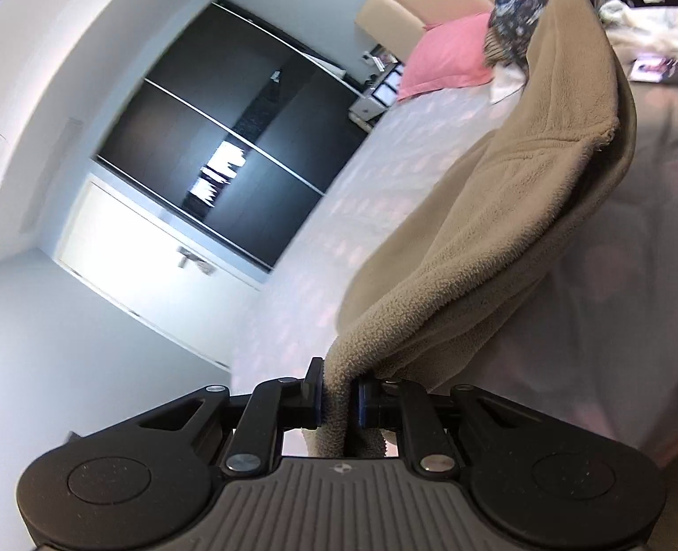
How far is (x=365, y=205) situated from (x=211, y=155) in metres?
1.767

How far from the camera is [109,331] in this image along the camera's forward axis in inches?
80.25

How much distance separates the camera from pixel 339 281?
88.3cm

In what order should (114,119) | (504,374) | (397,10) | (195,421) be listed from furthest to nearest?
(114,119) > (397,10) > (504,374) > (195,421)

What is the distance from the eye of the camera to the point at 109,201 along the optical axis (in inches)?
83.16

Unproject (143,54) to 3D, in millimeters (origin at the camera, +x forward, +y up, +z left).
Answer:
(1857, 1776, 1552)

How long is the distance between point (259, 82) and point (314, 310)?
2.137 m

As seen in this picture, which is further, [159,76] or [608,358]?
[159,76]

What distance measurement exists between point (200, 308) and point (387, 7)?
244.3 cm

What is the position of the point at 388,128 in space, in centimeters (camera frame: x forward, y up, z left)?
(144.3, 69.0, -22.9)

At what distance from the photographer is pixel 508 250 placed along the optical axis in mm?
103

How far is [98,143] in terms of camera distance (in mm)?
1971

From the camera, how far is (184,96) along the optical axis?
211.2 cm

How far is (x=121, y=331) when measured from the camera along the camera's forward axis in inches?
84.44

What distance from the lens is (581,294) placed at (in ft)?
0.859

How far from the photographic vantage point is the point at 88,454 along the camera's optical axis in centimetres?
5.0

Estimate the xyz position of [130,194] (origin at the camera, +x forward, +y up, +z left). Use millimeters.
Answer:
(2181, 648, 1633)

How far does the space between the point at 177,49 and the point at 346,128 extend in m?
1.584

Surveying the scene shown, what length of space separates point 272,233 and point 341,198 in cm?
129.6

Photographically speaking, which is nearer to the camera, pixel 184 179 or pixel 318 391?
pixel 318 391

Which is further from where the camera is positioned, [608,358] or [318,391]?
[608,358]

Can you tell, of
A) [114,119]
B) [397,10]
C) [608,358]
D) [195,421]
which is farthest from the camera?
[114,119]

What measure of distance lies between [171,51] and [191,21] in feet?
1.034
